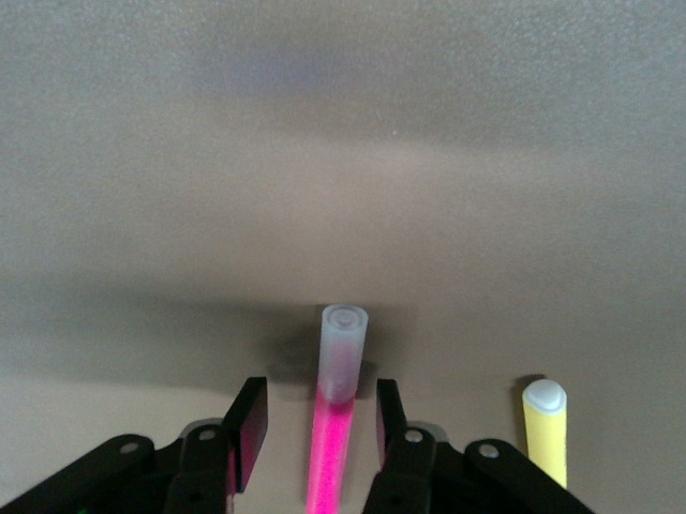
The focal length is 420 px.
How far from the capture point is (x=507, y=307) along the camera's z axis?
14.6 centimetres

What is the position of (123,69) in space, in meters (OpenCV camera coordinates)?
(-0.057, -0.050, 0.106)

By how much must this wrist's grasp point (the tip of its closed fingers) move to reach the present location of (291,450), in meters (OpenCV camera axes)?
(-0.015, 0.024, 0.025)

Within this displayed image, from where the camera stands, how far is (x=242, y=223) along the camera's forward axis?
0.424 ft

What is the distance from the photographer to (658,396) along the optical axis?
0.17 metres

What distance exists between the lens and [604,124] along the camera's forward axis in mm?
113

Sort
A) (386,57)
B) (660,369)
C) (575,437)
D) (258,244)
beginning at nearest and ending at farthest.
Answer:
(386,57) → (258,244) → (660,369) → (575,437)

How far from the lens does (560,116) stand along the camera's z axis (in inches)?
4.39

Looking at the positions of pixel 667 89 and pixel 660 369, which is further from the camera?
pixel 660 369

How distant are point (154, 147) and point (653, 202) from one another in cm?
14.8

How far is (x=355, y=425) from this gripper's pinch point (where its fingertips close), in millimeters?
22

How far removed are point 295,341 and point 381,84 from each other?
0.306ft

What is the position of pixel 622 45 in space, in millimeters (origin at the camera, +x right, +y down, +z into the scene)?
(69, -54, 102)

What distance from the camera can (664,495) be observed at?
0.20 m

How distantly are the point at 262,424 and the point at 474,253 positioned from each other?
0.327 feet

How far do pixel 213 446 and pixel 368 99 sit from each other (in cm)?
10.2

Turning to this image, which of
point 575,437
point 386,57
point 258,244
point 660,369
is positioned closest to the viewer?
point 386,57

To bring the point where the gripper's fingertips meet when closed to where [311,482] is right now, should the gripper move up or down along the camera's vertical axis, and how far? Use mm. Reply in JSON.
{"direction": "down", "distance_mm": 37}

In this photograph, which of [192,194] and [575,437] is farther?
[575,437]

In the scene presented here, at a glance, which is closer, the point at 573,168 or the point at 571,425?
the point at 573,168

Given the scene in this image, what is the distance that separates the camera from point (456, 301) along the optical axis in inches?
5.69

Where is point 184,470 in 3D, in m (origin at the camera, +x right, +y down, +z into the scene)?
(-0.037, 0.048, 0.095)

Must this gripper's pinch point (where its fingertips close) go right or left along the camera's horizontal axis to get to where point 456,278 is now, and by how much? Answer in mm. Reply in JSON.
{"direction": "right", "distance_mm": 47}

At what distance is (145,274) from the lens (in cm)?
13.9

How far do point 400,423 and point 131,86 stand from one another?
0.12 m

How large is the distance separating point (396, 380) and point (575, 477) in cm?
11.2

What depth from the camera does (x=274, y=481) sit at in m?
0.20
